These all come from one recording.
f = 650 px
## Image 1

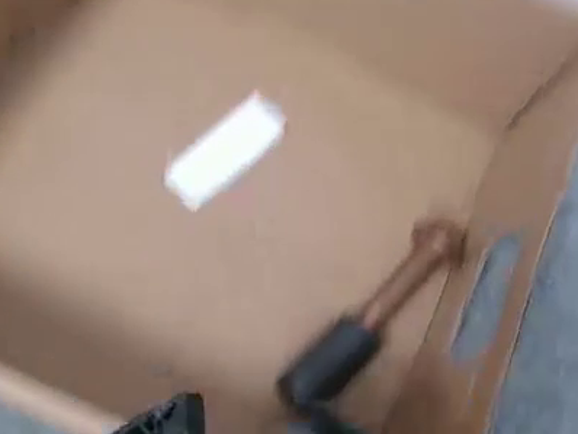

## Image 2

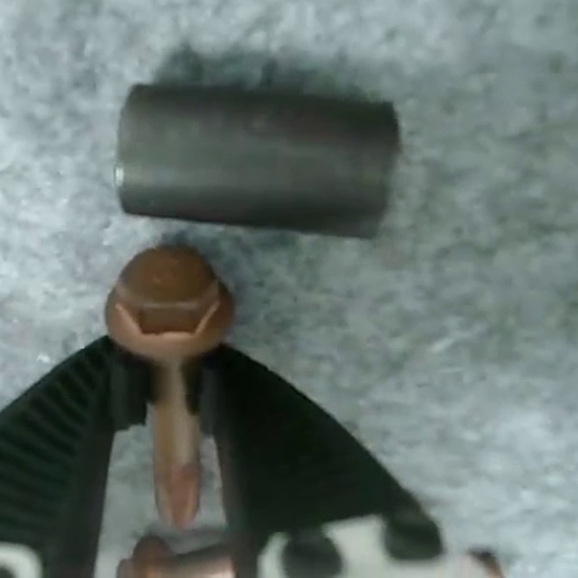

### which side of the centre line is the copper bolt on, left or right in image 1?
Right.

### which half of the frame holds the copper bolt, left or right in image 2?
Left.

